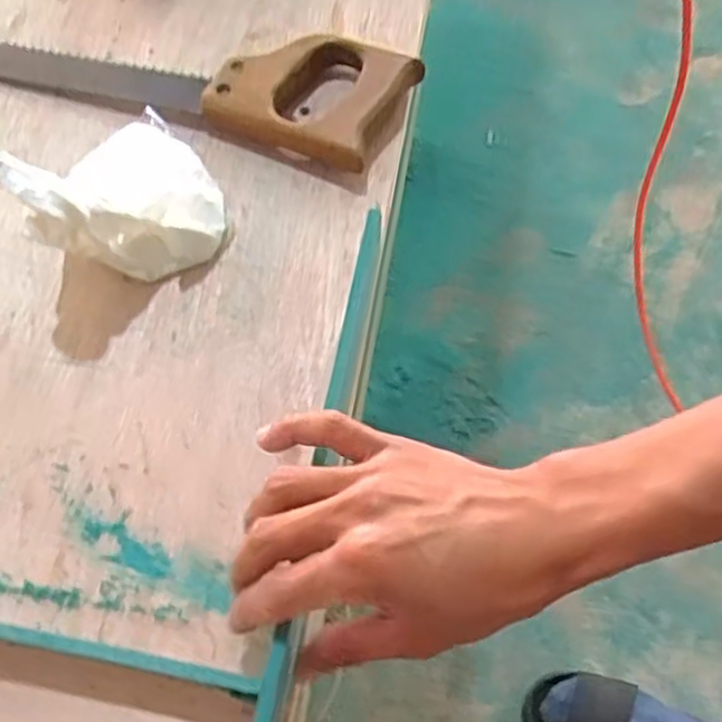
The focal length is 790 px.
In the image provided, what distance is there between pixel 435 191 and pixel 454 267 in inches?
5.96

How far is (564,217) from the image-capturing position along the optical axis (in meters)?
1.440

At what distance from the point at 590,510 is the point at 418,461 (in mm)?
74

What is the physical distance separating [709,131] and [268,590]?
1464mm

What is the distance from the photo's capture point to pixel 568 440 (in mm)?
1293

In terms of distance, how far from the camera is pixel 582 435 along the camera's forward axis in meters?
1.291

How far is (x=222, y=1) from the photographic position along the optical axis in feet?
1.903

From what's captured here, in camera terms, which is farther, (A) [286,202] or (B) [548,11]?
(B) [548,11]

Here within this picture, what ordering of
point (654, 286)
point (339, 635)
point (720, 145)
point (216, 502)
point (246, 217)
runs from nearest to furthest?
point (339, 635), point (216, 502), point (246, 217), point (654, 286), point (720, 145)

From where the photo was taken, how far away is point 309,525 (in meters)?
0.331

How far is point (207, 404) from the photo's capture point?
0.442 metres

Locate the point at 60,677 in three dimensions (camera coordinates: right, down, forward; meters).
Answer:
(-0.144, 0.152, 0.363)

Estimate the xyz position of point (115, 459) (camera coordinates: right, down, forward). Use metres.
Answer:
(-0.136, 0.055, 0.430)

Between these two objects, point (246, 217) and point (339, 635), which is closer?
point (339, 635)

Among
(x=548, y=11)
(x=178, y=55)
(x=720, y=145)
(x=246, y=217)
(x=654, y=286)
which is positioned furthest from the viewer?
(x=548, y=11)

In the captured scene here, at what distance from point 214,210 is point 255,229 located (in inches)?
1.19

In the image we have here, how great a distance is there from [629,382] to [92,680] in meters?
1.103

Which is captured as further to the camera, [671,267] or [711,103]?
[711,103]

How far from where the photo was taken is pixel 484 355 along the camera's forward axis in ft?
4.430

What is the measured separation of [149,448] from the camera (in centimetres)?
43.2

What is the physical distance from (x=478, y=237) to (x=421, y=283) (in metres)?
0.138

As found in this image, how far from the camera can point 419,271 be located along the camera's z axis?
1390mm

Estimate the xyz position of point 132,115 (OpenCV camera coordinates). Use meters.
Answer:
(-0.152, -0.163, 0.529)
